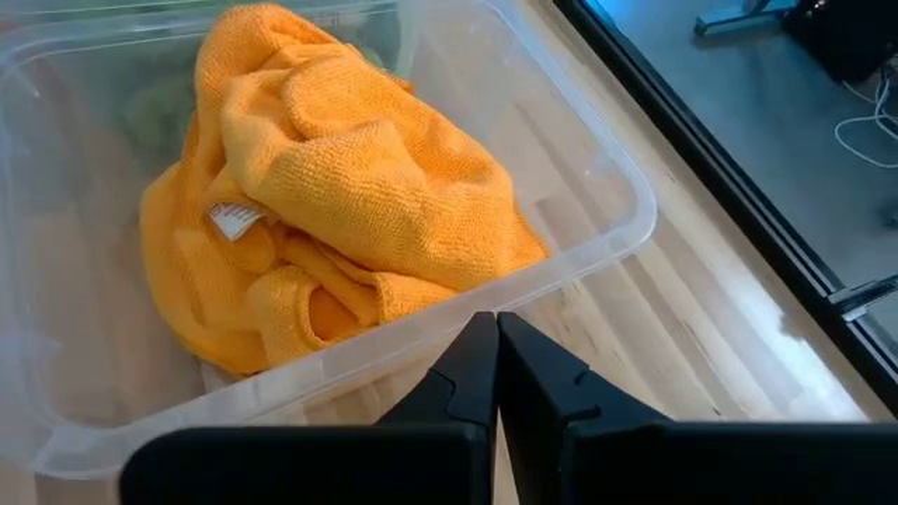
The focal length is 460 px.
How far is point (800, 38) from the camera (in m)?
2.36
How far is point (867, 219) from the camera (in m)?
1.82
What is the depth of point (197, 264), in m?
0.21
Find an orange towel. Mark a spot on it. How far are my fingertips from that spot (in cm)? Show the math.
Where the fingertips would meet: at (500, 332), depth ≈ 10.9 cm
Orange towel: at (326, 163), depth ≈ 16.5 cm
Ahead = object depth - fingertip depth = 16.5 - 10.9 = 5.6 cm
Right of the fingertips ≈ -5.7 cm
Down from the fingertips ≈ -5.1 cm
Straight-line distance = √(ahead² + right² + down²) = √(5.6² + (-5.7)² + (-5.1)²) = 9.5 cm
